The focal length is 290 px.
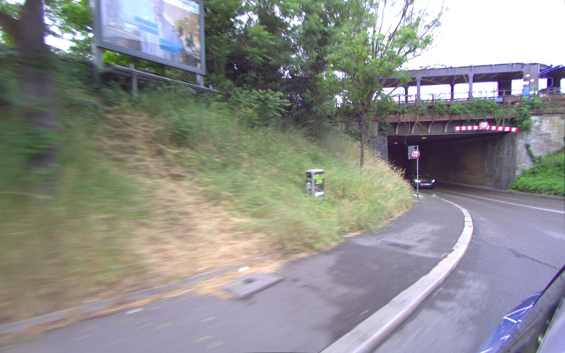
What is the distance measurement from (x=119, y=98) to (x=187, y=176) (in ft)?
12.5

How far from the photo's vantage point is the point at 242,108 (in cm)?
1112

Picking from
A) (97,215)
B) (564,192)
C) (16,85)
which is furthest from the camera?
(564,192)

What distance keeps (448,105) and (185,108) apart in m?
20.9

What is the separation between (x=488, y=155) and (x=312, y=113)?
16754 millimetres

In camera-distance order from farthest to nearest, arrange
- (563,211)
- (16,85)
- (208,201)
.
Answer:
(563,211) > (16,85) > (208,201)

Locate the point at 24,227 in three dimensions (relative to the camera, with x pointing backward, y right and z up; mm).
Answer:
(-3120, -2712, -562)

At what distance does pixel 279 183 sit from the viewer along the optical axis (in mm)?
7183

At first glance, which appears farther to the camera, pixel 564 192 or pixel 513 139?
pixel 513 139

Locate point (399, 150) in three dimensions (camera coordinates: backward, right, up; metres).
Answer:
(-48.69, 20.19, 3.65)

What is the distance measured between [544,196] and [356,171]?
14258 millimetres

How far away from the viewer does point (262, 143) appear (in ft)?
32.3

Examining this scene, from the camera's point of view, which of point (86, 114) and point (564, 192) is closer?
point (86, 114)

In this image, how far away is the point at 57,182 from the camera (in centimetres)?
376

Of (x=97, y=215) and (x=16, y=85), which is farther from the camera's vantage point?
(x=16, y=85)

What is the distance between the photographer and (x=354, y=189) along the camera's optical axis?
9.93 metres

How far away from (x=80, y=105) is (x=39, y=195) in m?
4.25

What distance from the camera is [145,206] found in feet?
15.3

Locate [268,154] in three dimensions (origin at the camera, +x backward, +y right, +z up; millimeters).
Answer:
(-9690, -340, 594)

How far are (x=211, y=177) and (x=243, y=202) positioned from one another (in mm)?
1092

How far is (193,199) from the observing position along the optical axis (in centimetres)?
543

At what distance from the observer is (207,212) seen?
5.14 meters

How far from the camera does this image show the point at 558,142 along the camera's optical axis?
20.2 m
